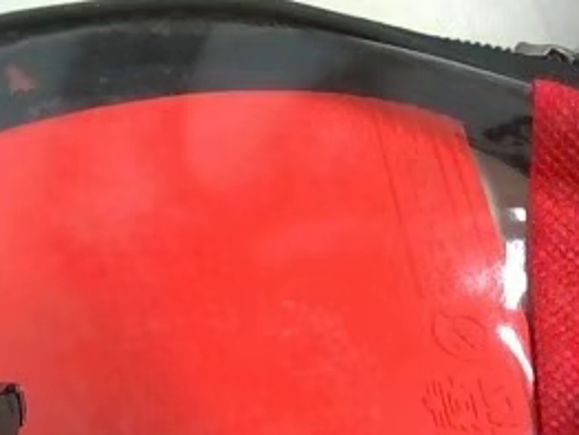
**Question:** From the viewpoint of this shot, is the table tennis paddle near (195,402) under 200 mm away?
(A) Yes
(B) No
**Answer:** A

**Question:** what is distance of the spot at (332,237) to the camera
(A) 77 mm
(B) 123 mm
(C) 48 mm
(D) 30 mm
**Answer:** B

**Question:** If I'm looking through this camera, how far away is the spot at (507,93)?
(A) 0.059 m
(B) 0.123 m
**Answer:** B

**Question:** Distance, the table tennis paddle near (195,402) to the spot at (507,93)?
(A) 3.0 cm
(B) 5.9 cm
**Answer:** B

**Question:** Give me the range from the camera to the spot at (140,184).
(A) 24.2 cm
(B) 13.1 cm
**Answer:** B

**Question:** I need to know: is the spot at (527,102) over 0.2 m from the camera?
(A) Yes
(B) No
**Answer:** B

